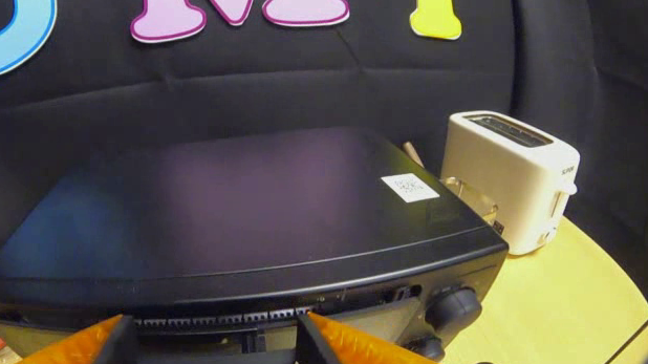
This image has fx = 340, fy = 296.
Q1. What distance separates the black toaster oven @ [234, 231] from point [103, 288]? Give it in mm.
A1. 81

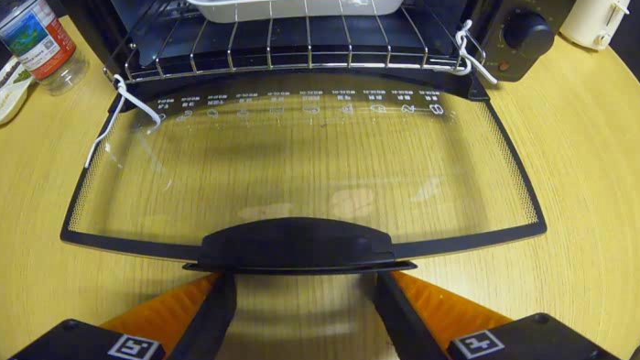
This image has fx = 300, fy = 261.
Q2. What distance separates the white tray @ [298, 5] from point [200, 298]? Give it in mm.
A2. 189

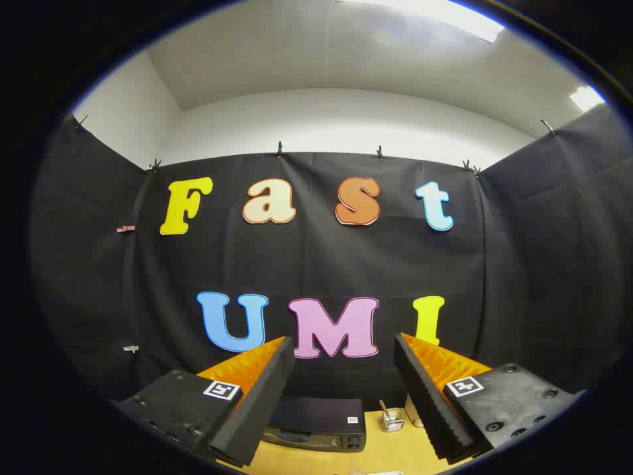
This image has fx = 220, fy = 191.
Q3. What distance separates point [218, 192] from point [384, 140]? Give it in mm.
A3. 1407

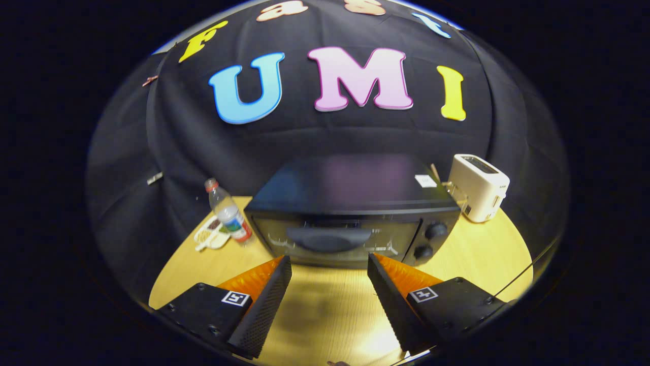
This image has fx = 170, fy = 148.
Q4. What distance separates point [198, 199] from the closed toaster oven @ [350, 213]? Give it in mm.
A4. 856

